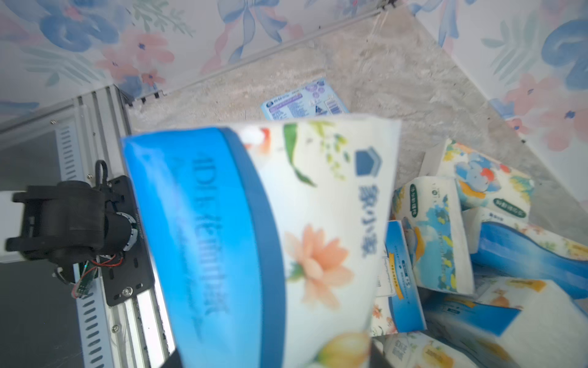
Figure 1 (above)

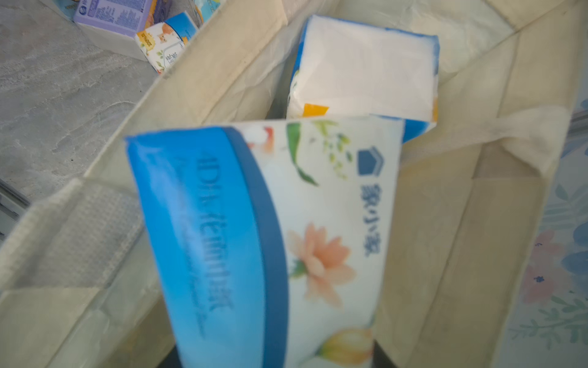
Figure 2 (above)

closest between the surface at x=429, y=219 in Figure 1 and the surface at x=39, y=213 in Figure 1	surface at x=39, y=213 in Figure 1
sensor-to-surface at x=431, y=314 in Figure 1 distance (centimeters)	28
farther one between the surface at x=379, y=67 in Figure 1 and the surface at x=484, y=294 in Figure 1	surface at x=379, y=67 in Figure 1
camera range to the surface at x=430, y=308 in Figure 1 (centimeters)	29
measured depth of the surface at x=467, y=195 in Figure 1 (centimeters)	32
